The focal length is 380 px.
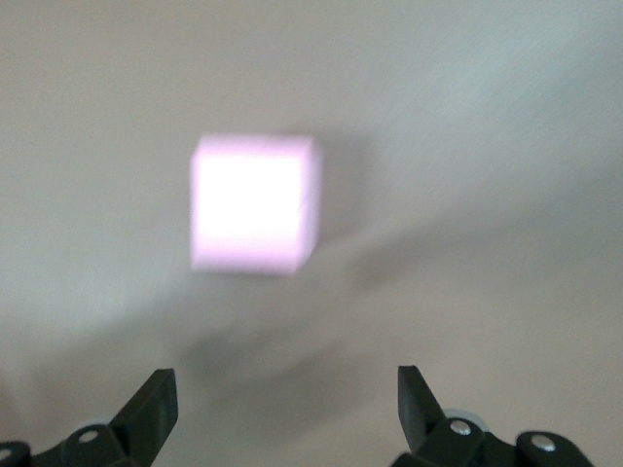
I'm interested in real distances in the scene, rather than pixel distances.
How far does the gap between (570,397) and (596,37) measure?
0.220m

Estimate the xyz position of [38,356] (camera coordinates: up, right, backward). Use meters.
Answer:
(-0.096, -0.217, -0.293)

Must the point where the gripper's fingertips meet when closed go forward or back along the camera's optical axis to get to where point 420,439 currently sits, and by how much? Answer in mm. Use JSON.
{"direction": "back", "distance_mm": 46}

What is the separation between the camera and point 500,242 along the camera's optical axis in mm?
236

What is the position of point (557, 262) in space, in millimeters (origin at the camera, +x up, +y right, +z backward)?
(-17, 151, -232)

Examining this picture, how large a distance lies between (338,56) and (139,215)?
17.4 cm

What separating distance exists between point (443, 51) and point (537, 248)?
13.5 cm

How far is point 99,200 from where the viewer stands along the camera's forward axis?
0.890ft

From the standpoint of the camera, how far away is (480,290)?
241mm

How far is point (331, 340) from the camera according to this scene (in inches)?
10.18

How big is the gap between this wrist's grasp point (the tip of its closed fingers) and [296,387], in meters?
0.113

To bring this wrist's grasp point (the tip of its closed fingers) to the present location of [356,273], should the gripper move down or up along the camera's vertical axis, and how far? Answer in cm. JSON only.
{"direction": "up", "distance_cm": 3.4}

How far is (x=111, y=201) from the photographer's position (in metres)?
0.270

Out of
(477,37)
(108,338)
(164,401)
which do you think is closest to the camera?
(164,401)

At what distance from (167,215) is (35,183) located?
0.353 feet

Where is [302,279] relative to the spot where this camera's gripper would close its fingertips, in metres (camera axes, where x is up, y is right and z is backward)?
(0.029, 0.003, -0.093)

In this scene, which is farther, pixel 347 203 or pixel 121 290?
pixel 121 290

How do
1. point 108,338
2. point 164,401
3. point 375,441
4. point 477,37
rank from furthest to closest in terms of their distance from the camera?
point 108,338 > point 375,441 > point 477,37 > point 164,401

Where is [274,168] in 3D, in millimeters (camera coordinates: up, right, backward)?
(33, -20, -190)

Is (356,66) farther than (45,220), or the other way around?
(45,220)

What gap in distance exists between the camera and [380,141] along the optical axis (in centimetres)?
24.0

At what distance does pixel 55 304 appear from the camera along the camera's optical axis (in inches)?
11.26

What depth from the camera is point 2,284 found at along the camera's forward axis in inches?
11.44

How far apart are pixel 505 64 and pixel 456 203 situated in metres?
0.088

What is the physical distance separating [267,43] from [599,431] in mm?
329

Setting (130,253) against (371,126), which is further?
(130,253)

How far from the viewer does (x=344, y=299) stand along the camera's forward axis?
0.254m
